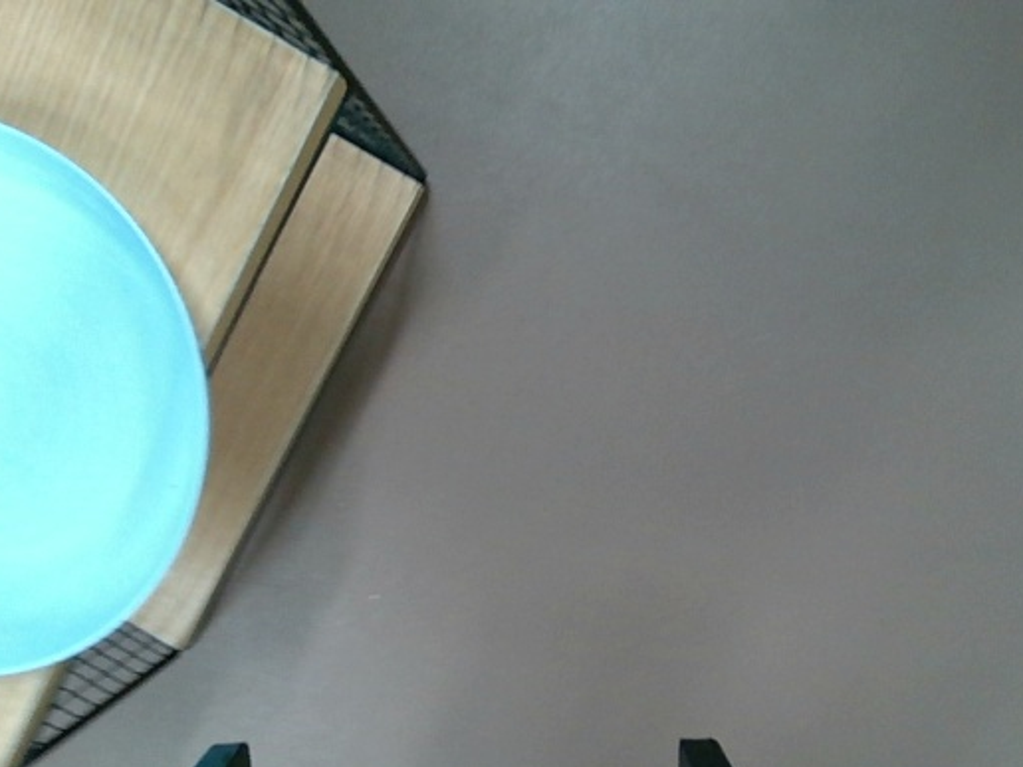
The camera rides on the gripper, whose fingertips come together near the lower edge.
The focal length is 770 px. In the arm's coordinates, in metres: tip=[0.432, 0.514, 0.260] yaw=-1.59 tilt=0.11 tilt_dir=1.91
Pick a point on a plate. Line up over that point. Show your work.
Plate: pixel (16, 399)
Where the gripper would land: (540, 514)
Offset right in the picture ~ -0.170 m
Offset up in the picture ~ 0.072 m
Picture right, in the arm's axes = (cos(yaw), sin(yaw)) = (cos(-1.59), sin(-1.59)) = (-0.019, -1.000)
Picture up, in the arm's axes = (-sin(yaw), cos(yaw)) = (1.000, -0.019)
Move = offset right * picture right + offset up * picture up = -0.170 * (-0.019, -1.000) + 0.072 * (1.000, -0.019) = (0.075, 0.169) m
Goal = tip + move = (0.432, 0.514) + (0.075, 0.169) = (0.507, 0.683) m
Length of the move = sqrt(0.075**2 + 0.169**2) = 0.185 m
Lined up to begin with (within 0.02 m)? 0.185 >= 0.02, so no
